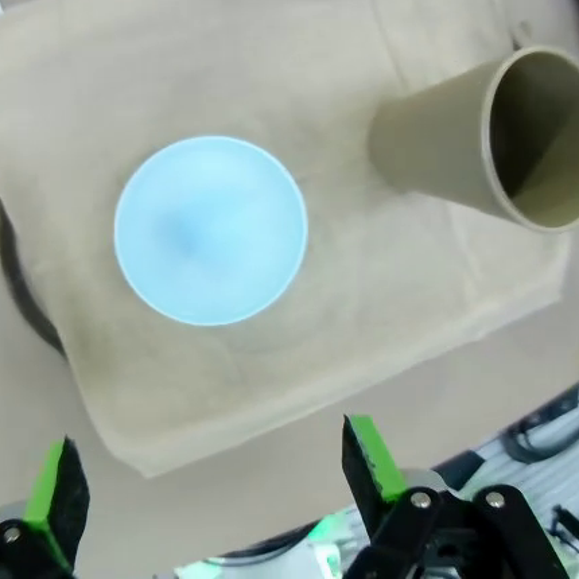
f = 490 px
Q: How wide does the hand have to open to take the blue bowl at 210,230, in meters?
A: about 0.116 m
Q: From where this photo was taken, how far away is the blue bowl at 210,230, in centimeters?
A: about 30.9 cm
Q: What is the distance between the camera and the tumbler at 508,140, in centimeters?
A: about 26.7 cm
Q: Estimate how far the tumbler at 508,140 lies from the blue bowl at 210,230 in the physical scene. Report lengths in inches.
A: about 7.7 in
